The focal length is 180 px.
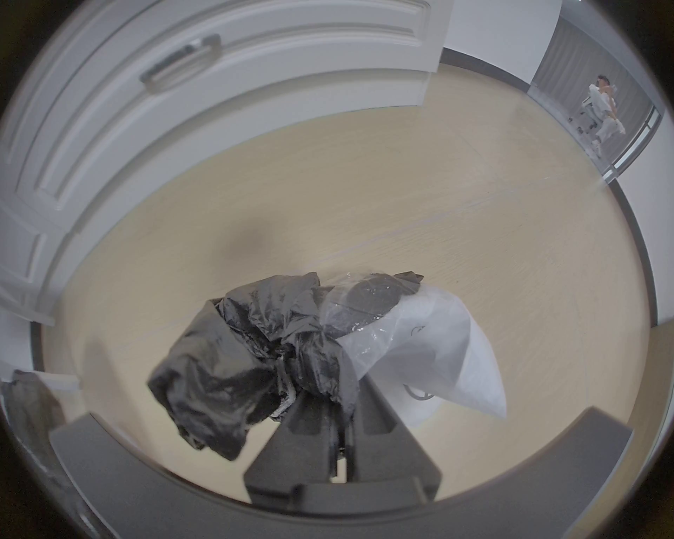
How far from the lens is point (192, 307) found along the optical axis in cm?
16.7

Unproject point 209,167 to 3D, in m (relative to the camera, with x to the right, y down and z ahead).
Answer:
(-0.206, -0.166, 0.233)

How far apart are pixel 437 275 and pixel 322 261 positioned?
0.391 feet

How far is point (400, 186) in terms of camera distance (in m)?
0.209

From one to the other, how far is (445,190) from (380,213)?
0.106m

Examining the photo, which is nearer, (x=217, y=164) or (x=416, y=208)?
(x=416, y=208)

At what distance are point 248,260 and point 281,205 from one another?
2.98 inches

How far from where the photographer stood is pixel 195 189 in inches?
8.64

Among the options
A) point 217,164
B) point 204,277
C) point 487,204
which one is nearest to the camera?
point 204,277

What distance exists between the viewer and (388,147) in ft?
0.772

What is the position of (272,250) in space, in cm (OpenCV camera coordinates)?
(-6.7, -2.0, 18.4)

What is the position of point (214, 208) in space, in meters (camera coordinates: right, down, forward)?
(-0.161, -0.080, 0.206)

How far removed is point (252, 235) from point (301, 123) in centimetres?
22.4

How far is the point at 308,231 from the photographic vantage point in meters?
0.190

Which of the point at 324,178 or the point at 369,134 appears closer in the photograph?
the point at 324,178

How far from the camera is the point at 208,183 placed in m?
0.221

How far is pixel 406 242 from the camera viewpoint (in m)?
0.185

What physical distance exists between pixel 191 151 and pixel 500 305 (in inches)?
19.02

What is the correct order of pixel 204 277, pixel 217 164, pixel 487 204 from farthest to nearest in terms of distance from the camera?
pixel 217 164 > pixel 487 204 > pixel 204 277

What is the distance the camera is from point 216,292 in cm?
17.2

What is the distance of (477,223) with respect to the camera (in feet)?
0.634

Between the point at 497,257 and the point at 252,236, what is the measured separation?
0.961 feet

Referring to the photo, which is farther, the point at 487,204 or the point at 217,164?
the point at 217,164
